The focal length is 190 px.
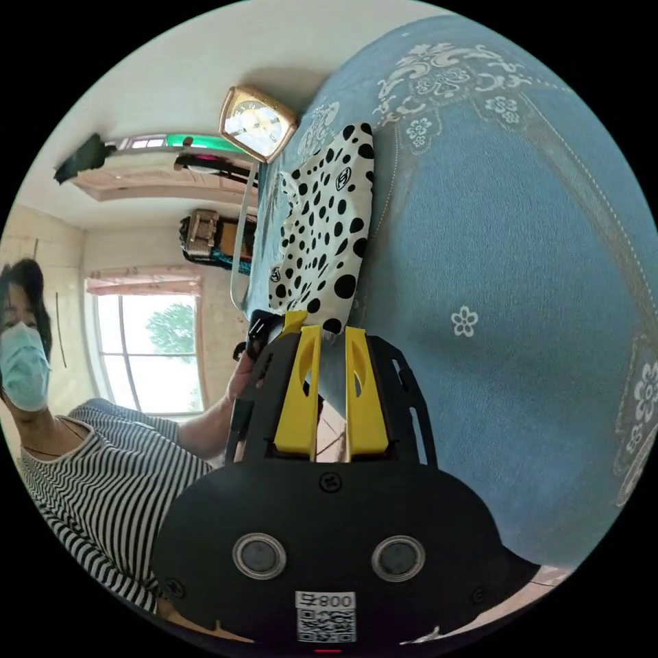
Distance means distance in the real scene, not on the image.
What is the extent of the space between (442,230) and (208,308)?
11.426 feet

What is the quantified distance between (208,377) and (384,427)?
3.920 metres

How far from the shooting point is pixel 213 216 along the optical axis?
1803 mm

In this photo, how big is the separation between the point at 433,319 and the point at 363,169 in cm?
23.9

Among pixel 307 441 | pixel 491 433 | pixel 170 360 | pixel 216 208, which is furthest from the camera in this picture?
pixel 170 360

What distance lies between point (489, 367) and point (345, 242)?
0.759 ft

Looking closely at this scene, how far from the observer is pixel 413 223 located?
0.180 metres

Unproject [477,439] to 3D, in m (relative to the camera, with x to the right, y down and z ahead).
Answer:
(0.120, 0.086, 0.118)

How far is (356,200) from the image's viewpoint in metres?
0.230

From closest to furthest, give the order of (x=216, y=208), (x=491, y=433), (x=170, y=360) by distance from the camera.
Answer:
(x=491, y=433) < (x=216, y=208) < (x=170, y=360)

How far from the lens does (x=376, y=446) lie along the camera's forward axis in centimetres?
6.0

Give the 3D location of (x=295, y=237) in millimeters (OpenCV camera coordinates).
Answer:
(-82, -216, 392)

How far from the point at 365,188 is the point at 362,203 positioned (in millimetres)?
26

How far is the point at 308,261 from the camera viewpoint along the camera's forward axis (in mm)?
365

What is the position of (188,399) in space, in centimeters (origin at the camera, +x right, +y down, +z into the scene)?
(-292.3, 130.5, 313.3)

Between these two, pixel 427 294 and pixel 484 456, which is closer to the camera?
pixel 484 456

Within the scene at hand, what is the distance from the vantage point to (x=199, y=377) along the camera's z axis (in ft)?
9.957

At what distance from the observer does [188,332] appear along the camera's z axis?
9.381ft

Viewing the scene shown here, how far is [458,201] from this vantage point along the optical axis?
0.131 m

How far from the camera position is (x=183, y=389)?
3.038 metres

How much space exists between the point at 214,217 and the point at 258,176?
4.671 ft

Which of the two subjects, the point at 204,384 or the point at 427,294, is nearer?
the point at 427,294
